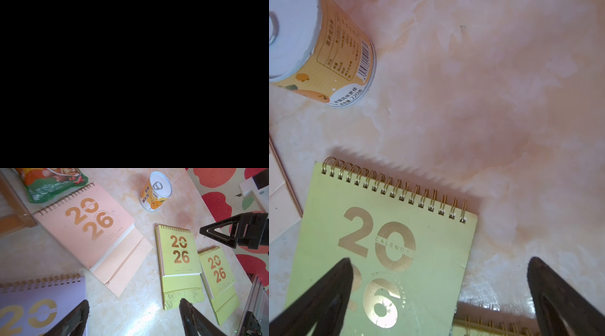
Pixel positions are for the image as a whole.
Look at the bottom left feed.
Which way should you move, and how far in each direction, so you point directly at the pink calendar at pixel <87, 229> in cm?
9.5 centimeters to the left and 3.6 centimeters up.

